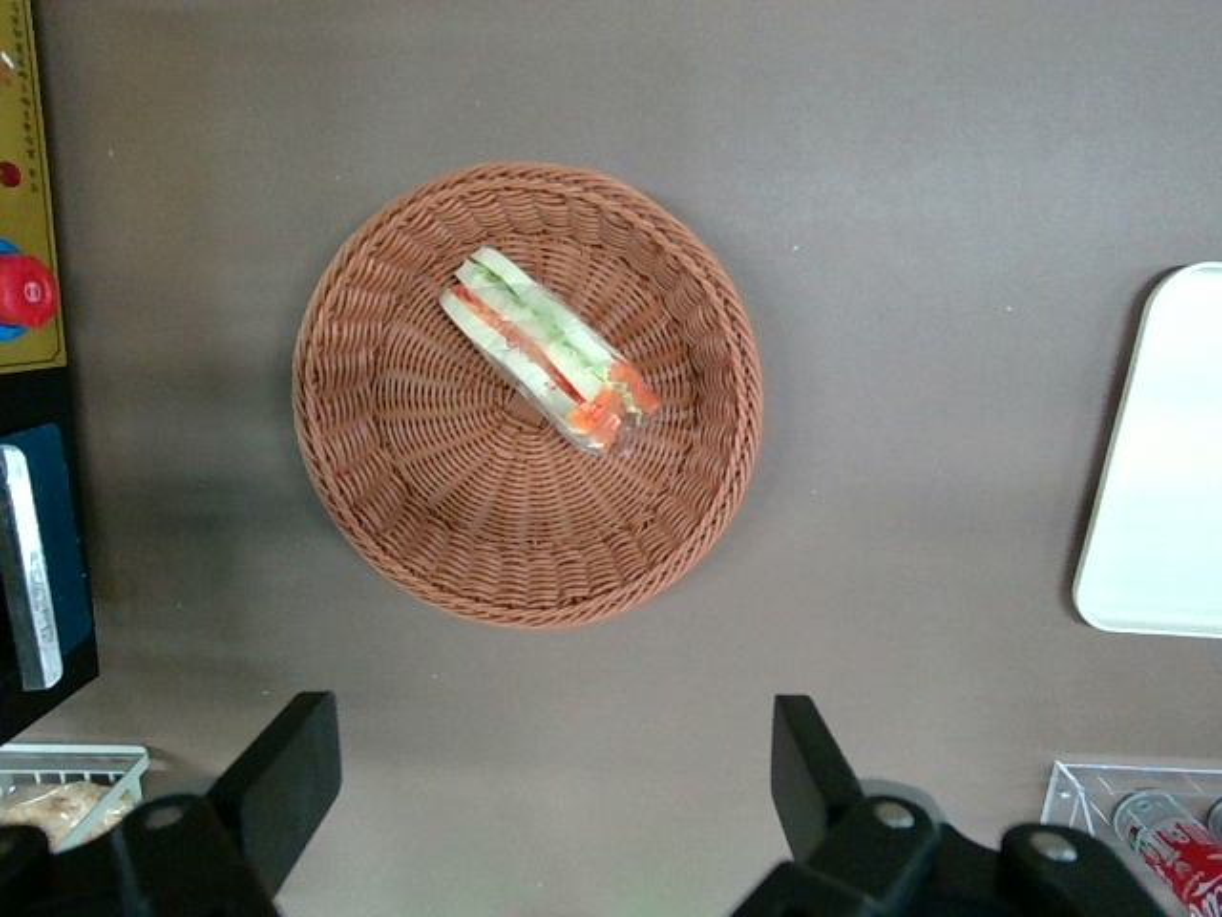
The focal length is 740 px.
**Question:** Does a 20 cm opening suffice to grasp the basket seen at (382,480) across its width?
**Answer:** No.

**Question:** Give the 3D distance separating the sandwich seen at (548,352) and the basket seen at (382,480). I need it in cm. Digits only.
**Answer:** 18.0

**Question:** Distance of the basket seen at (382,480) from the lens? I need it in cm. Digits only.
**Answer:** 50.7

